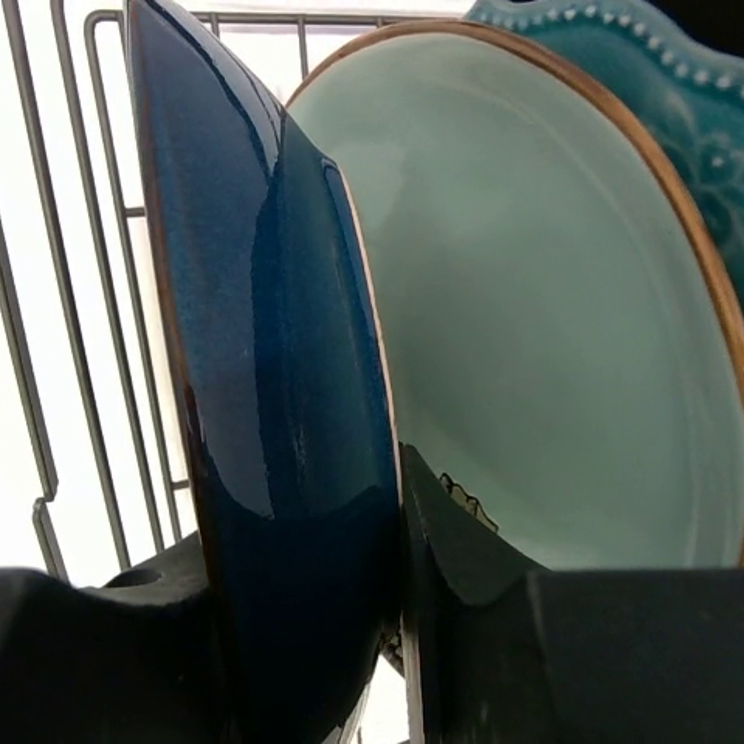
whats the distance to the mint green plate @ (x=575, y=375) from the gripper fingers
5.5 centimeters

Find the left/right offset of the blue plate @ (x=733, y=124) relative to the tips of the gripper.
right by 7.2 centimeters

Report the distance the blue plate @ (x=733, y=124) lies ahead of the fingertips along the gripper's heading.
2.7 centimeters

